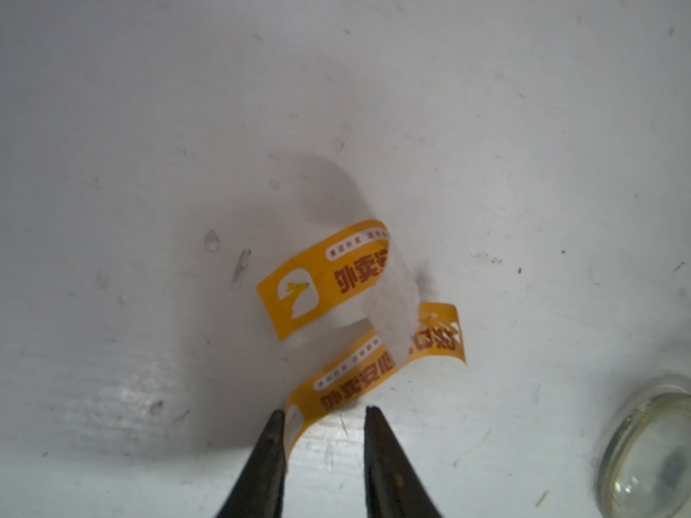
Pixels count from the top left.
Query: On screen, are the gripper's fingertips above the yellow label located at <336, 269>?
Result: no
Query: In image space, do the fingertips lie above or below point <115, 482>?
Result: above
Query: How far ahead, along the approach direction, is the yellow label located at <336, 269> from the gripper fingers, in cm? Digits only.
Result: 1.8
